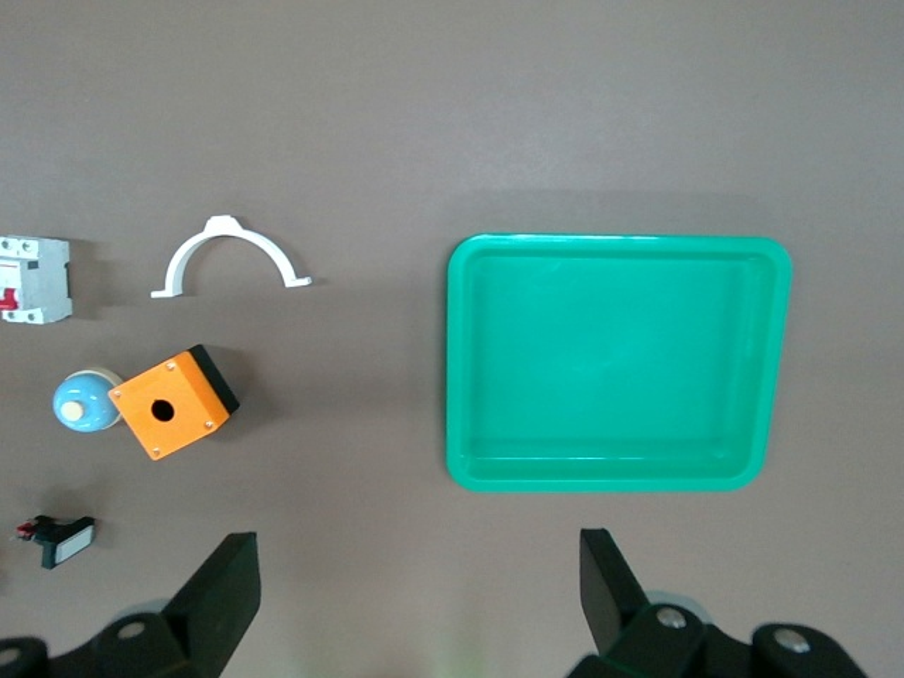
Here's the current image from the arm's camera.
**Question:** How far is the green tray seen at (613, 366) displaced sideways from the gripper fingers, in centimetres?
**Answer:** Right by 17.8 centimetres

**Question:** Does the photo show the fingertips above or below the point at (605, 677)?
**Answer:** Above

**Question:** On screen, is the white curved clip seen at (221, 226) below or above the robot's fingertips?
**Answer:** Above

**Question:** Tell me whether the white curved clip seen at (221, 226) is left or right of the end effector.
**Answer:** Left

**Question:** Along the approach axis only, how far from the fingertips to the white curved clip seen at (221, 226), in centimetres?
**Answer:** 36.6 centimetres

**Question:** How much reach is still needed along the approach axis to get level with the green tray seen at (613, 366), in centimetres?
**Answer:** 40.2 centimetres

